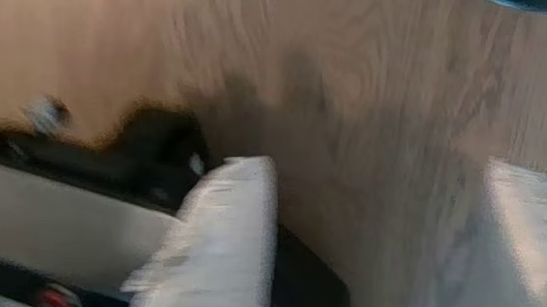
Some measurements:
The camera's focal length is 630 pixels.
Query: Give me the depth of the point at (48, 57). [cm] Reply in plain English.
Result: The point at (48, 57) appears at a camera distance of 79.1 cm.
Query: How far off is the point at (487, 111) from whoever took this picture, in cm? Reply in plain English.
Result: The point at (487, 111) is at a depth of 63.5 cm.
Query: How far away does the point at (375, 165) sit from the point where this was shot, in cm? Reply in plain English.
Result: In this image, the depth of the point at (375, 165) is roughly 69.6 cm.
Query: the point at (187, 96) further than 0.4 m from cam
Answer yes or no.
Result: Yes.
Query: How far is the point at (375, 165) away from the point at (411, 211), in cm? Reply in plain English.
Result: The 3D distance between the point at (375, 165) and the point at (411, 211) comes to 6.7 cm.
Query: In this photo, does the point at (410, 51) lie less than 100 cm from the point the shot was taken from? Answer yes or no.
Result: Yes.
